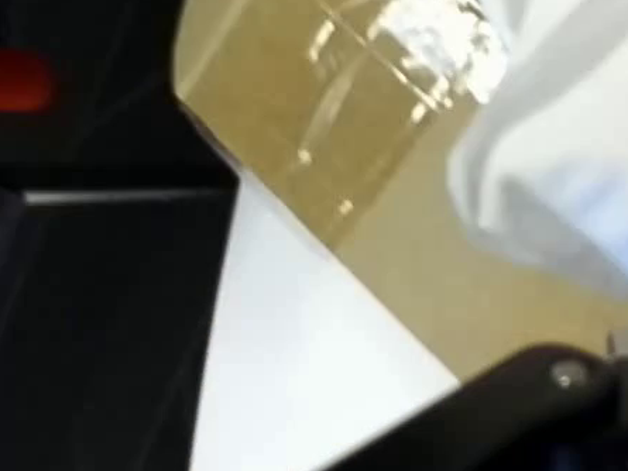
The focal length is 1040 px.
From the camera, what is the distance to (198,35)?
0.235 meters

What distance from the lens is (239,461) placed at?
1.054ft

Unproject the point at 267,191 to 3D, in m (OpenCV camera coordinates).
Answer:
(-0.009, -0.010, 0.225)

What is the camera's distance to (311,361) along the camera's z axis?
306 millimetres

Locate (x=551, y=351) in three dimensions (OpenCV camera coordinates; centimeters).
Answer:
(2.8, 1.4, 12.0)

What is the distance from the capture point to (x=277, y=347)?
311 millimetres

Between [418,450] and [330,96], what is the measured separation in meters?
0.122

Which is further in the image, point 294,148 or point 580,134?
point 294,148

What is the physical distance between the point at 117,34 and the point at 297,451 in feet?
3.443

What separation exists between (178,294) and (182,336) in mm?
50

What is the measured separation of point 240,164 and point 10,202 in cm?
7.5

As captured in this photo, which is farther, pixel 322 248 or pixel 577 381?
pixel 322 248

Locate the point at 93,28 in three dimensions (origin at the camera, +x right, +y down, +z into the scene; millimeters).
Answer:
(-257, -249, 1307)

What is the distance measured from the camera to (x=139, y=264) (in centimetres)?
126.9

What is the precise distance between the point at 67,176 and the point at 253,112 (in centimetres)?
10.3

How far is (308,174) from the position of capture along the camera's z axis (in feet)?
0.720

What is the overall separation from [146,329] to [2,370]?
0.756 ft

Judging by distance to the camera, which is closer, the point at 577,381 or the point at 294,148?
the point at 577,381

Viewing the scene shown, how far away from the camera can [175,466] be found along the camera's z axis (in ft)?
4.217

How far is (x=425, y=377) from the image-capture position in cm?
28.7

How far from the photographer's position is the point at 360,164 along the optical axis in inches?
8.41
